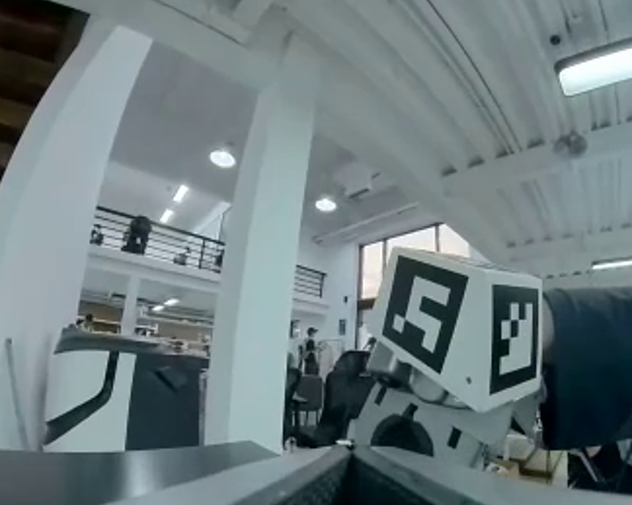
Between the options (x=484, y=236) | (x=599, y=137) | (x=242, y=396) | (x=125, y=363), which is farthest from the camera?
(x=484, y=236)

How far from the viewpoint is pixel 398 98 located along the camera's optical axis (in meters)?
1.780

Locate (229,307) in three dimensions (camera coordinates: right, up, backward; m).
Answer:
(-0.324, -0.196, -1.068)

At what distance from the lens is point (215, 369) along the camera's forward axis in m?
1.055

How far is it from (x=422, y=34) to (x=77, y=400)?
233.9cm

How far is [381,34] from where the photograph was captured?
4.584 ft

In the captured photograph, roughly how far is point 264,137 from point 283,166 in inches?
6.10

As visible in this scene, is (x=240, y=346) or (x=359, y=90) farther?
(x=359, y=90)

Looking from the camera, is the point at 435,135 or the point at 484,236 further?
the point at 484,236

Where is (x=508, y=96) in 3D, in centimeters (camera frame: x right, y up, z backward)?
(115.8, 102.1, -156.0)

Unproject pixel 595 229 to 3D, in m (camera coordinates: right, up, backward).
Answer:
(3.287, 0.414, -2.672)

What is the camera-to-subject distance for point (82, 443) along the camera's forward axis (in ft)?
2.901

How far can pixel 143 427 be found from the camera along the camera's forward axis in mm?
1042

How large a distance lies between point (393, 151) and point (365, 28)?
0.804m

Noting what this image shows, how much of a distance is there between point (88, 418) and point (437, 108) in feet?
8.296

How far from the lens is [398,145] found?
200.8 centimetres

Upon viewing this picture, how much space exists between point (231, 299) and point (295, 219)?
16.45 inches

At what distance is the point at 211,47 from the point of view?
1287mm

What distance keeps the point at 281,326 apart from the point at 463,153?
1.976 meters

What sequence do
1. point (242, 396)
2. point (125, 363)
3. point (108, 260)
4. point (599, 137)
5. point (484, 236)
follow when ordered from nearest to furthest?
point (242, 396) < point (125, 363) < point (599, 137) < point (484, 236) < point (108, 260)

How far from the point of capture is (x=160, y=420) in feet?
3.592

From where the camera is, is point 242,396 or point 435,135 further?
point 435,135

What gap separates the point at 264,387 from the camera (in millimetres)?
980
